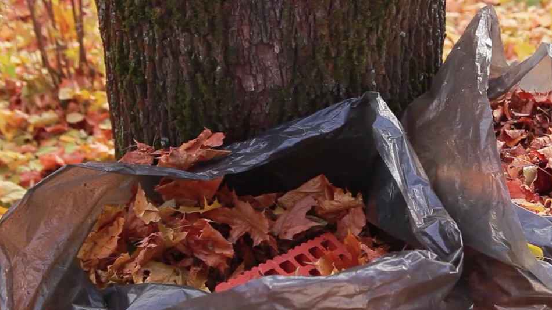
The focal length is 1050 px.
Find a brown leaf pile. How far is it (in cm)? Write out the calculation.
Position in the image: (214, 225)
Edge pixels: (86, 237), (363, 216)
Span in pixels = √((363 − 86)² + (237 − 216)²) = 278 px
Actual span ≈ 37.0 cm
Distance from the camera = focal length × actual span / span in pixels = 1050 × 37.0 / 278 = 139.7 cm
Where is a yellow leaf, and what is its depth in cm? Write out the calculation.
Position in the image: (200, 209)
Edge pixels: (175, 209), (221, 204)
Span in pixels = √((221 − 175)² + (209 − 204)²) = 46 px
Actual span ≈ 6.1 cm
Distance from the camera = focal length × actual span / span in pixels = 1050 × 6.1 / 46 = 139.2 cm
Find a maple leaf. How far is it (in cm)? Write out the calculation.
Position in the image: (194, 151)
Edge pixels: (157, 164), (224, 136)
Span in pixels = √((224 − 157)² + (164 − 136)²) = 73 px
Actual span ≈ 9.8 cm
Distance from the camera = focal length × actual span / span in pixels = 1050 × 9.8 / 73 = 141.0 cm
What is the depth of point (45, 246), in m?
1.283
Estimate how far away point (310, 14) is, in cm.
141.6
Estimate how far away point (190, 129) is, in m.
1.488
